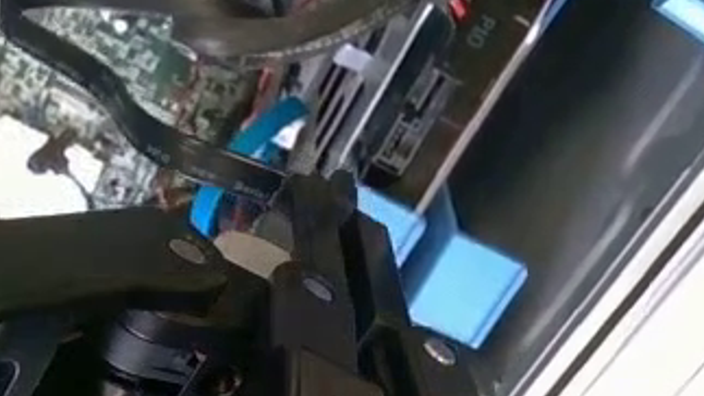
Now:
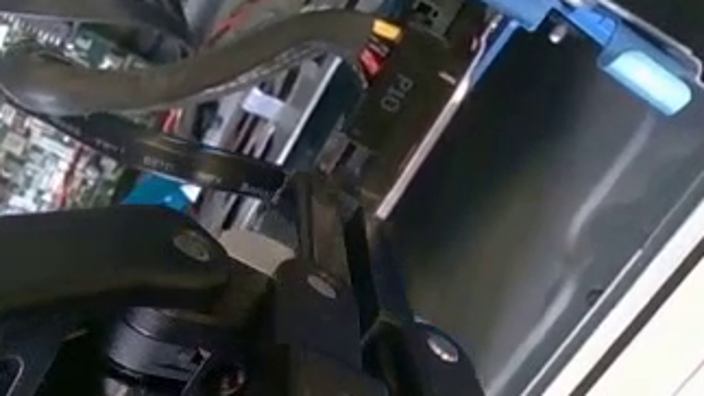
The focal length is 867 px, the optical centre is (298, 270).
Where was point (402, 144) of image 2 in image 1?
[482, 79]
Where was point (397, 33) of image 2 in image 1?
out of view
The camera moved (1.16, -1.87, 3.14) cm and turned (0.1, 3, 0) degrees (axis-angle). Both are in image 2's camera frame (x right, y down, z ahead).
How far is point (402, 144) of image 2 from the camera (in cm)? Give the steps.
In image 1: (482, 79)
Lens distortion: small
With the camera's turn undone = (482, 79) rotated by (-0.1, -3, 0) degrees = (435, 82)
Disparity in y = 82 - 144 = -62 px
Pixels from centre = 82 - 270 = -188 px
Depth = (focal length · move down - pixels from centre · move ahead) / disparity = (867 · (-1.87) - (-188) · 3.14) / (-62) = (-1621.29 - (-590.32)) / (-62) = -1030.97 / (-62) = 16.6 cm
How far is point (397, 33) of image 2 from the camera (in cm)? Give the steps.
In image 1: out of view, so can't triangulate
Depth ≈ 15.2 cm
